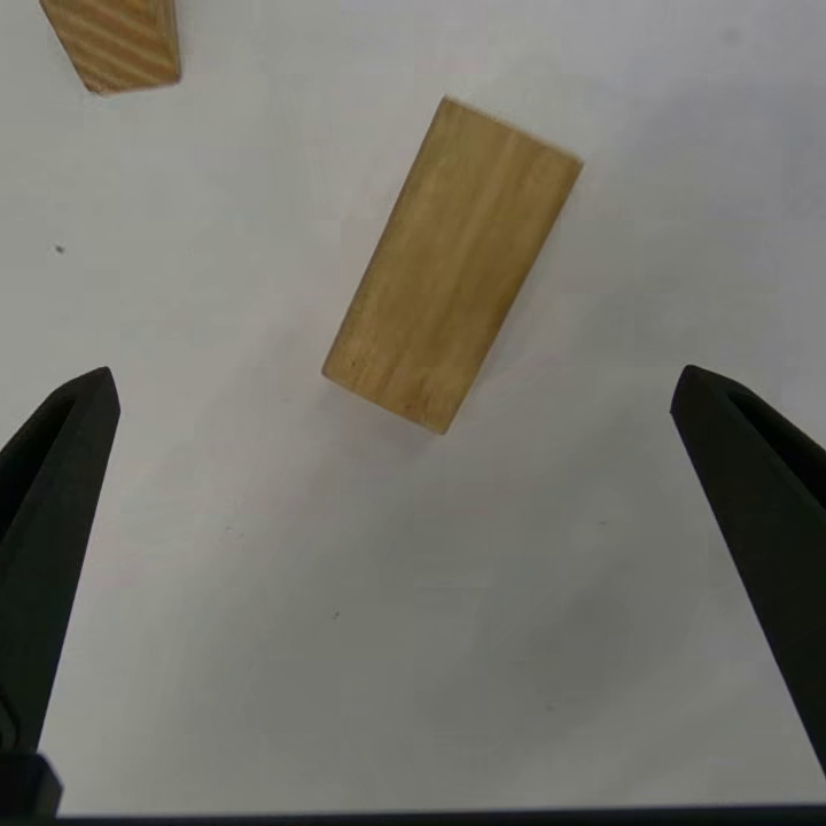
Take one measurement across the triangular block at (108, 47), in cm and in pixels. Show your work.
Actual span ~ 2.7 cm
Edges: (62, 47), (179, 47)
Span in the image = 179 - 62 = 117 px
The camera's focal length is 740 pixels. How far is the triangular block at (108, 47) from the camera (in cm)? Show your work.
Depth = focal length * actual span / span in the image = 740 * 2.7 / 117 = 17.1 cm
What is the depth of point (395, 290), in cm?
14.9
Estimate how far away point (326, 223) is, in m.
0.177
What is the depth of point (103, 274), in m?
0.191
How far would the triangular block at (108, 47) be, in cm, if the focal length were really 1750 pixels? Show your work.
Depth = focal length * actual span / span in the image = 1750 * 2.7 / 117 = 40.4 cm
